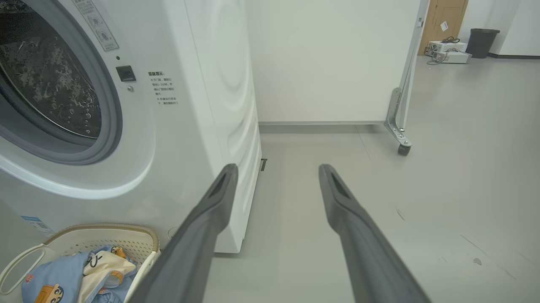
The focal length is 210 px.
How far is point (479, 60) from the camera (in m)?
2.096
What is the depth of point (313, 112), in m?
0.934
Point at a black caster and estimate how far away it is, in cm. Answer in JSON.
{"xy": [403, 150], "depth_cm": 83.6}
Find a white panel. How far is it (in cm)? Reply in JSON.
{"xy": [329, 63], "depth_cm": 81.2}
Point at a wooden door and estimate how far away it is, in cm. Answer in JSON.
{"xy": [443, 21], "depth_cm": 215.3}
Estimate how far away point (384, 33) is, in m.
0.736
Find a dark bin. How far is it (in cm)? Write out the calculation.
Pixel: (482, 42)
Edges: (478, 58), (485, 29)
Span in the image = sqrt((485 - 478)^2 + (58 - 29)^2) = 30 px
True span ≈ 27.5 cm
Distance from the camera = focal length * true span / span in the image = 210 * 27.5 / 30 = 192.5 cm
